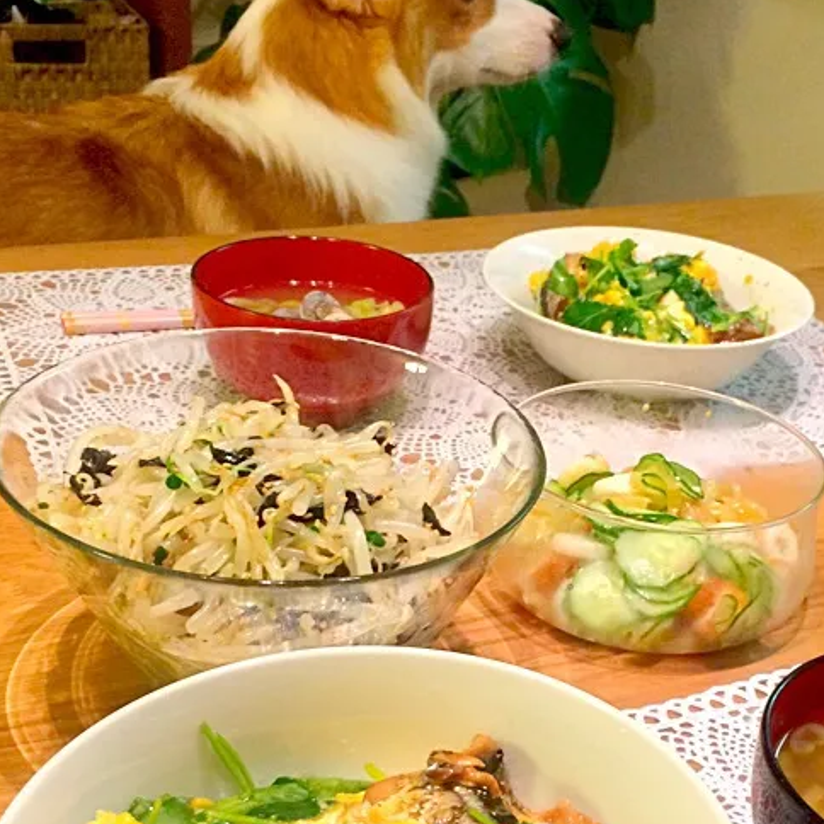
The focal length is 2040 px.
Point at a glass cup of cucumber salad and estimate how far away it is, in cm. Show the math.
Pixel: (666, 518)
Opposite edges: (530, 515), (812, 525)
Apparent size = sqrt((812 - 530)^2 + (525 - 515)^2) = 282 px
Real size ≈ 9.5 cm
Depth = focal length * real size / apparent size = 2040 * 9.5 / 282 = 68.7 cm
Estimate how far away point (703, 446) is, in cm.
77.9
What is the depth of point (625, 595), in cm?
66.3
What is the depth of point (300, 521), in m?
0.616
